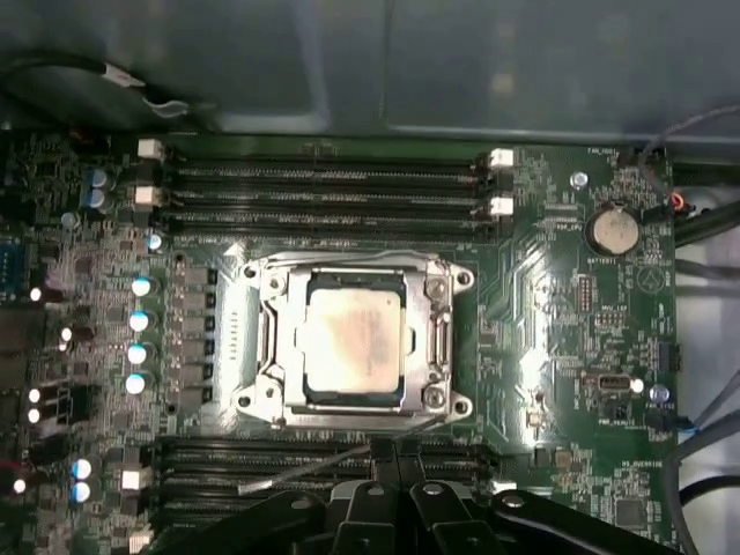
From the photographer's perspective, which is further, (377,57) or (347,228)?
(347,228)

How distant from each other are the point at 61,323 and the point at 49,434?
0.048 meters

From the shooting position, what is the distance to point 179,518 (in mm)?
192

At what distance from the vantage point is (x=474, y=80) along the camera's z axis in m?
0.159

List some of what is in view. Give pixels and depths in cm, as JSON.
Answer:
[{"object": "closed cpu cover", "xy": [268, 347], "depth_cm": 19.6}]

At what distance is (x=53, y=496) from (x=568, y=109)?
0.268 metres

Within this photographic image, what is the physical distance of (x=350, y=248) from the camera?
20.2 centimetres

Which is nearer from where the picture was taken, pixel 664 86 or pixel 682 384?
pixel 664 86

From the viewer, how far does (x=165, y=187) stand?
0.192 metres

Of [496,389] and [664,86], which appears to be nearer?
[664,86]

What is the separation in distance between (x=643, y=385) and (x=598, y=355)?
2.4cm

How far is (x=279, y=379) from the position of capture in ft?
0.641

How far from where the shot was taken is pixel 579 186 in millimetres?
205

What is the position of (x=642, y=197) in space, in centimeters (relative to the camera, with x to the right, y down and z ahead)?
(12.5, -3.9, 20.6)

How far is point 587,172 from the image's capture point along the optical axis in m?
0.207

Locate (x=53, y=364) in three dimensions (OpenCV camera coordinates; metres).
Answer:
(-0.137, 0.036, 0.199)

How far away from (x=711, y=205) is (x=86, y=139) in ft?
0.954

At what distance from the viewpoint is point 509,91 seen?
167 millimetres
